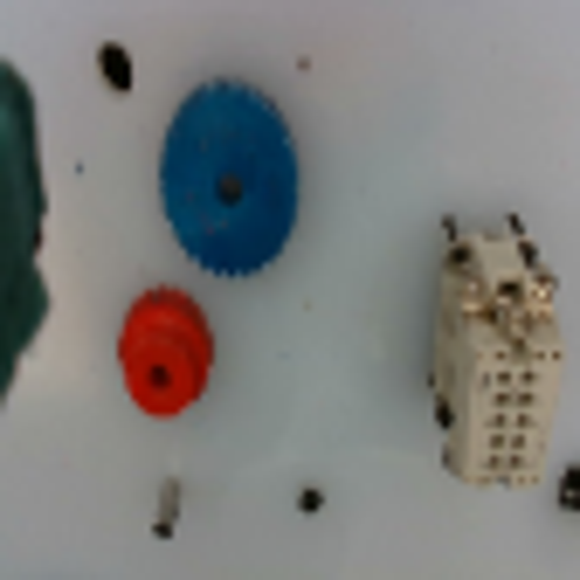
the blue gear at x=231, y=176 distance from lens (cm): 26
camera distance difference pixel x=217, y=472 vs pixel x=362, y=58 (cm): 9
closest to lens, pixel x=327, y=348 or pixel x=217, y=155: pixel x=217, y=155
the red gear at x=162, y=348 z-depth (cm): 28
